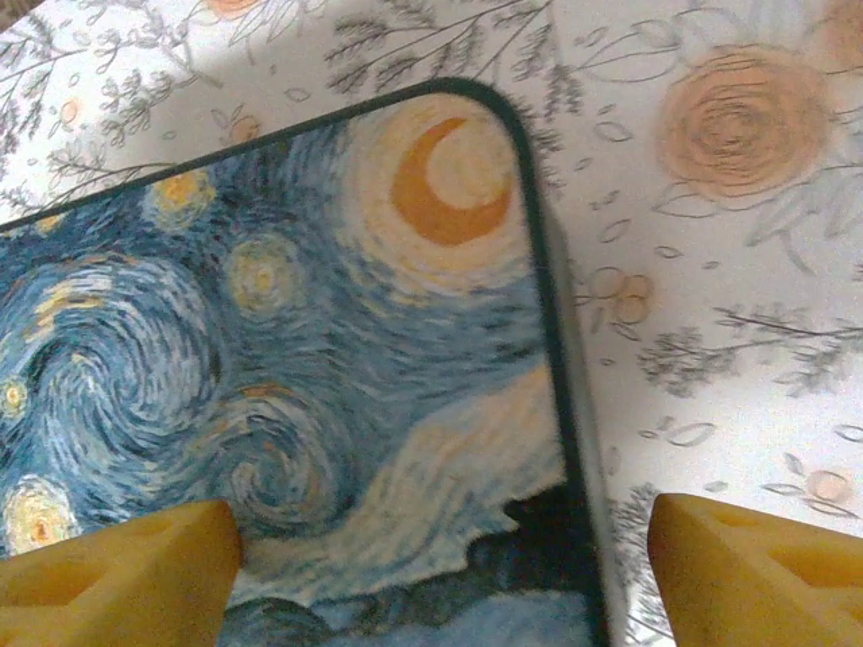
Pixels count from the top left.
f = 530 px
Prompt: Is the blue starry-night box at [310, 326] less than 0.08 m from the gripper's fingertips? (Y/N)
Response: Y.

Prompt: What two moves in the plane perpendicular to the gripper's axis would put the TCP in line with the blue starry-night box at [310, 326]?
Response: Left by 0.022 m / up by 0.034 m.

